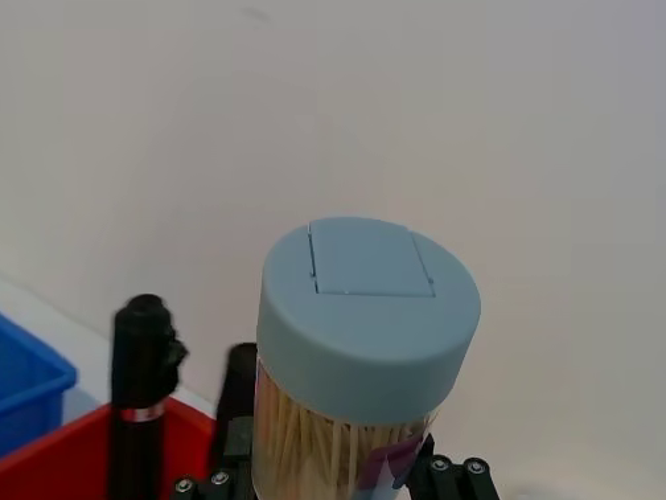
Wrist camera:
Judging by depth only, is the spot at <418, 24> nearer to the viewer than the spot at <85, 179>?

yes

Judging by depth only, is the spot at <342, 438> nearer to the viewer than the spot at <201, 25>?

yes

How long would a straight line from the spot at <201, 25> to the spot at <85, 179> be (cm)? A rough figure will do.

21

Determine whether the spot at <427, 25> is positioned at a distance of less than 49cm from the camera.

yes

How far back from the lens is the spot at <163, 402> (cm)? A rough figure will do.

34

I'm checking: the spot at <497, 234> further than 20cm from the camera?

yes

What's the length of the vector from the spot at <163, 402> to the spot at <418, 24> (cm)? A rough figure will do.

30

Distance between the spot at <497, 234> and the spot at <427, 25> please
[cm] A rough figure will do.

14

